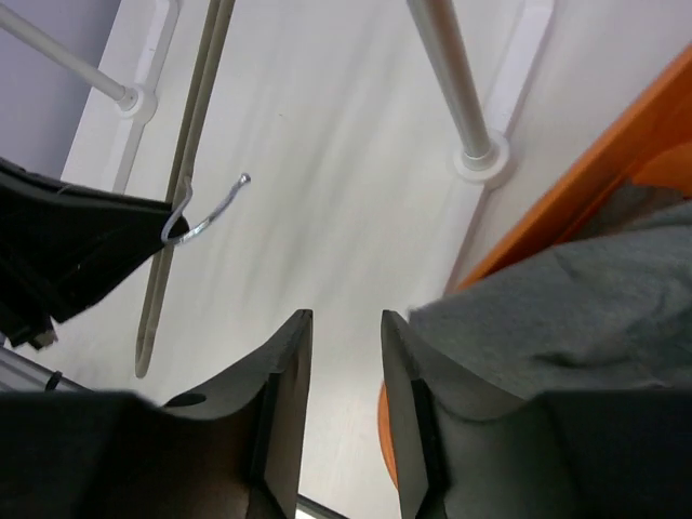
<question>the depth at the spot at pixel <371, 93>?</question>
<answer>About 508 mm</answer>
<question>How far back is the spot at pixel <269, 228> relative to the spot at pixel <518, 188>, as seen by the camera?</question>
<answer>About 102 mm</answer>
<question>Tell me the distance between the spot at pixel <406, 108> and the spot at pixel <269, 228>.</question>
<answer>About 216 mm</answer>
